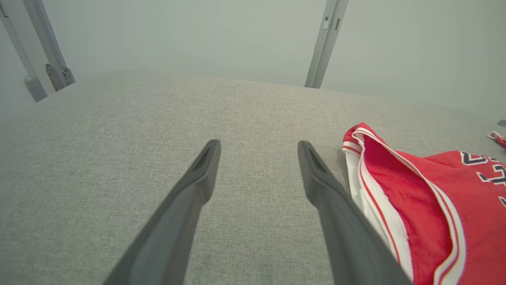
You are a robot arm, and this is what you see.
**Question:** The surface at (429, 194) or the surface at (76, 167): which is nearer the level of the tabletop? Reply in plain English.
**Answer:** It's the surface at (76, 167).

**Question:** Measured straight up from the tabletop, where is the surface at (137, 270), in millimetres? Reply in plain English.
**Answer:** Its height is 117 millimetres.

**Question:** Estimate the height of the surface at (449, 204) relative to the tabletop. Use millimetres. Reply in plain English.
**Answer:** Its height is 27 millimetres.

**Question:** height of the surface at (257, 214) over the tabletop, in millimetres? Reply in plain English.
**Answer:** It's 0 millimetres up.

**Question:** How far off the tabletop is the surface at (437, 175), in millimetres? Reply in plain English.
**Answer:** Its height is 28 millimetres.

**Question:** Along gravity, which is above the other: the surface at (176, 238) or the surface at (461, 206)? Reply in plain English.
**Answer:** The surface at (176, 238) is higher.

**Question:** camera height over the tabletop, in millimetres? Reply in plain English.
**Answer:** The camera is at 180 millimetres.

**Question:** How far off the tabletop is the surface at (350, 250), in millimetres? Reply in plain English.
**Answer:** It's 119 millimetres up.

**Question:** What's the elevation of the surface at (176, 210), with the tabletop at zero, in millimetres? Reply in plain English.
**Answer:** It's 117 millimetres up.

